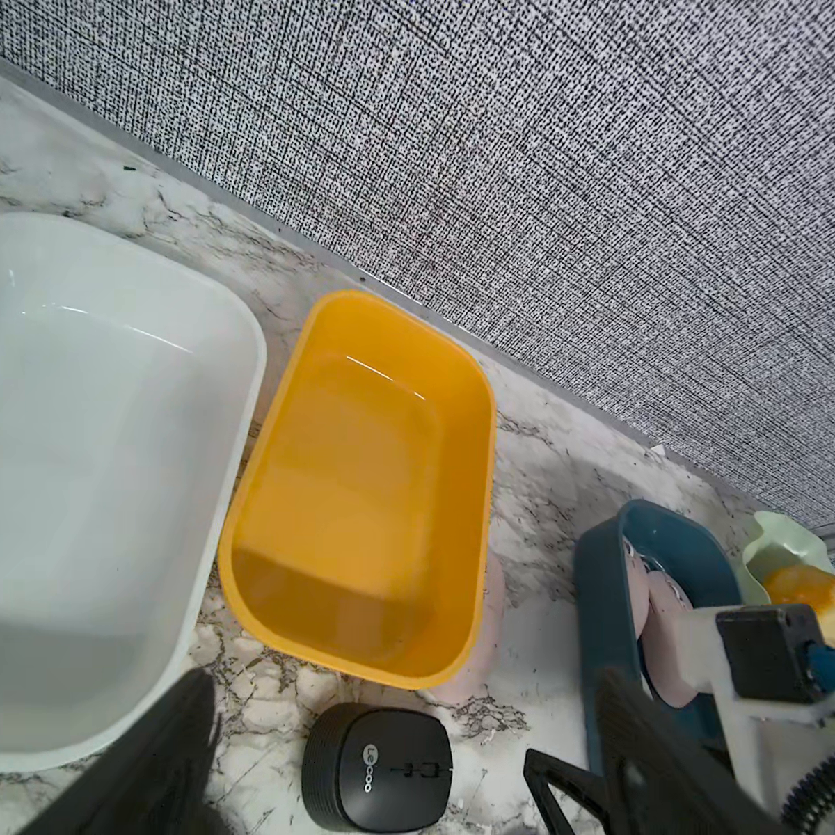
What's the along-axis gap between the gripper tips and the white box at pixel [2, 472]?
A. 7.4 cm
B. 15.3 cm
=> B.
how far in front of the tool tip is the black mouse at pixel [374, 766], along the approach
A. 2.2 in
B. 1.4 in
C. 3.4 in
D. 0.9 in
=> C.
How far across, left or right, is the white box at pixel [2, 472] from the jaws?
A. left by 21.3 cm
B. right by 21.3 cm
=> A.
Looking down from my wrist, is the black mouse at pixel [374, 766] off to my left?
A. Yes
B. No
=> A.
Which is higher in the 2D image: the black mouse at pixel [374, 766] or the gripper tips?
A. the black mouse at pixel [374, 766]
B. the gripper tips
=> B.
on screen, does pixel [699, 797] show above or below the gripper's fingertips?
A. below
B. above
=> A.
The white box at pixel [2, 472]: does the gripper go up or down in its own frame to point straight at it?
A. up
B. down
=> B.
